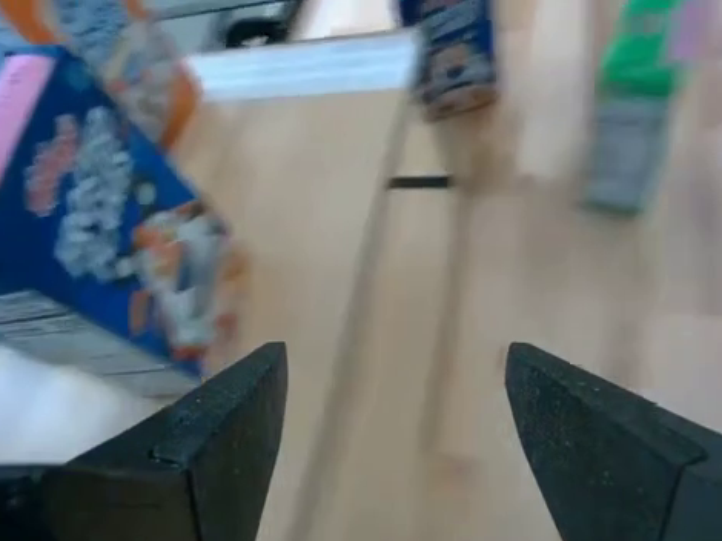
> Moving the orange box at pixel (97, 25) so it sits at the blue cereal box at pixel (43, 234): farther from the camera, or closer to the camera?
closer
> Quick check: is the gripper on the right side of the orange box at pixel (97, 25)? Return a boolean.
true
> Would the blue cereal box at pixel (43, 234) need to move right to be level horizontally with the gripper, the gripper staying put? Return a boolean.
true
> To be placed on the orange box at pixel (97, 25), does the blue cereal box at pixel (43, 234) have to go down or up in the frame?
up
